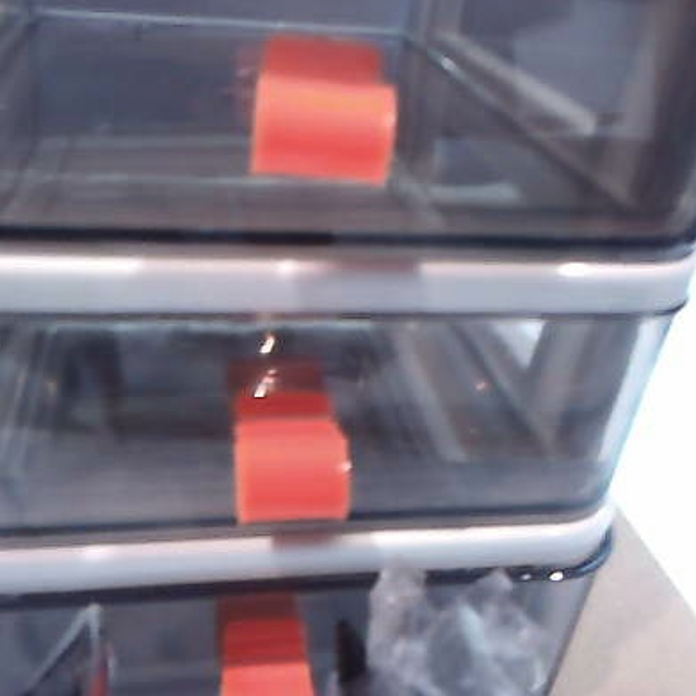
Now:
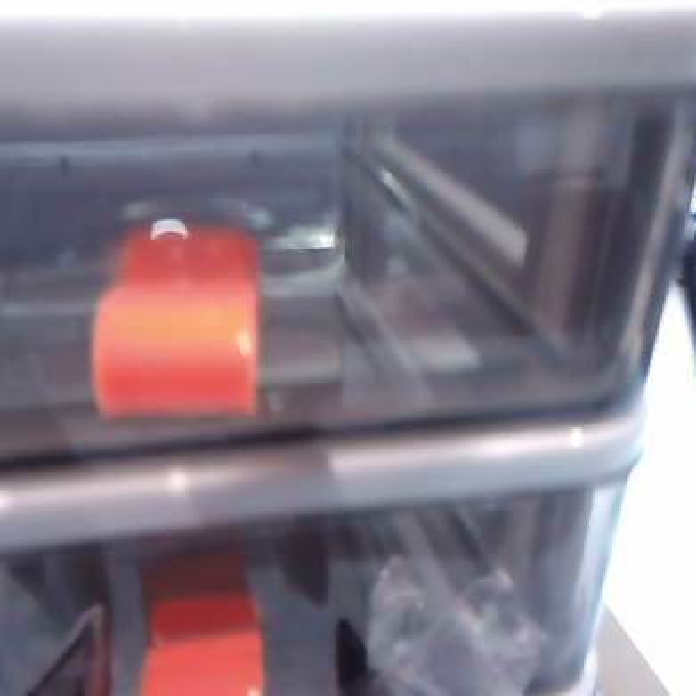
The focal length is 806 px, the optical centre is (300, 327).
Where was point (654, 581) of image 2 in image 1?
[645, 509]
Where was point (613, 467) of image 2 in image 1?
[662, 307]
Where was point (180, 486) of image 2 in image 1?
[282, 278]
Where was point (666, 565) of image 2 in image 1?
[658, 496]
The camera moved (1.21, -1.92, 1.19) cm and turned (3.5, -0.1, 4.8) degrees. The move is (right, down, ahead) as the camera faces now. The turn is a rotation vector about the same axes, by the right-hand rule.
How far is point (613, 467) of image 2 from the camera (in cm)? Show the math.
In image 1: (662, 307)
Lens distortion: small
Corrected for the turn = (662, 307) rotated by (-3.5, 0.1, -4.8) degrees = (663, 326)
Shift in y = 326 - 467 = -141 px
Pixels from centre = 326 - 327 = -1 px
Depth = (focal length * move down - pixels from centre * move ahead) / shift = (806 * (-1.92) - (-1) * 1.19) / (-141) = (-1547.52 - (-1.19)) / (-141) = -1546.33 / (-141) = 11.0 cm
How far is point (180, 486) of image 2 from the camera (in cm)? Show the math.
In image 1: (282, 278)
Lens distortion: small
Corrected for the turn = (282, 278) rotated by (-3.5, 0.1, -4.8) degrees = (281, 329)
Shift in y = 329 - 486 = -157 px
Pixels from centre = 329 - 327 = 2 px
Depth = (focal length * move down - pixels from centre * move ahead) / shift = (806 * (-1.92) - 2 * 1.19) / (-157) = (-1547.52 - 2.38) / (-157) = -1549.9 / (-157) = 9.9 cm
